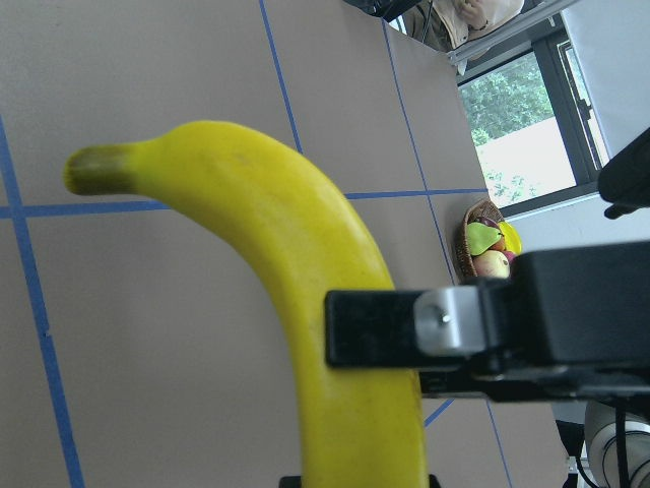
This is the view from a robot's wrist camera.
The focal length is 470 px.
Operator: The spot at x=90, y=378 and the spot at x=268, y=162: which one is nearer to the camera? Tell me briefly.
Robot: Going with the spot at x=268, y=162.
Operator: Is the spot at x=125, y=26 nearer than 1100 mm to the camera or not? (yes/no)
Robot: yes
Operator: So how far away from us is the spot at x=433, y=374 in this picture? Tell me briefly.
Robot: The depth is 176 mm.
